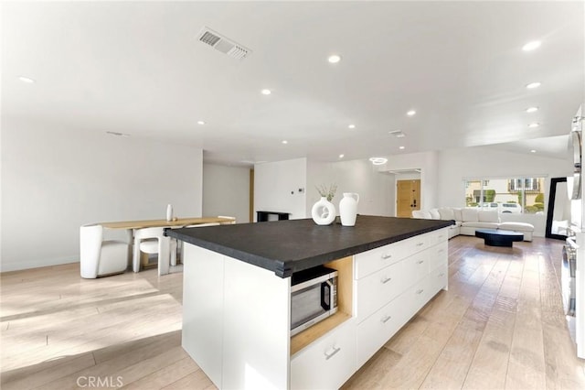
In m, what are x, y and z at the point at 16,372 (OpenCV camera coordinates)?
(-1.79, 1.15, 1.62)

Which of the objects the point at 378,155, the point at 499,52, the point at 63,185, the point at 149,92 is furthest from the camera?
the point at 378,155

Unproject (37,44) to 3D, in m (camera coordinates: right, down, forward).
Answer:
(-1.95, -1.15, 1.90)

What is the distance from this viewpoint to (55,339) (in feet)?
6.54

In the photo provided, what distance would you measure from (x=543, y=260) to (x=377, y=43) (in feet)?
18.3

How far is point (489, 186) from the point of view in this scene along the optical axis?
8914 mm

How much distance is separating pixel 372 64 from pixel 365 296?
1.88 meters

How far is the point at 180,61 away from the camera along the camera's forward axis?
2.14 metres

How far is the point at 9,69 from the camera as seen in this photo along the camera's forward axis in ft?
7.48

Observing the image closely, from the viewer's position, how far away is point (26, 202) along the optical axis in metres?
4.03

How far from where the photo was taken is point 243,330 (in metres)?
1.31

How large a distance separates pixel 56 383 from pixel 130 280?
81.7 inches

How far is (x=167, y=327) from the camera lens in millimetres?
2188

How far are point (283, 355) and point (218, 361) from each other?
0.63 meters

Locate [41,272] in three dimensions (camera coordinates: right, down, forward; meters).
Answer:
(-3.85, 1.18, 3.81)

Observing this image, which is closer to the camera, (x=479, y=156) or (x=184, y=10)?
(x=184, y=10)

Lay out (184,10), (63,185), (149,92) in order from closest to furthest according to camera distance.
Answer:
1. (184,10)
2. (149,92)
3. (63,185)

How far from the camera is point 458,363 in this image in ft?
5.66

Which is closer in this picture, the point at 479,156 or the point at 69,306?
the point at 69,306

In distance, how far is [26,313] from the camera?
95.5 inches

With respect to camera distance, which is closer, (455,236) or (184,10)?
(184,10)

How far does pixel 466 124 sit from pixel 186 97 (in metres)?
4.07

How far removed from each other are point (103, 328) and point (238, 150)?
4.59 meters
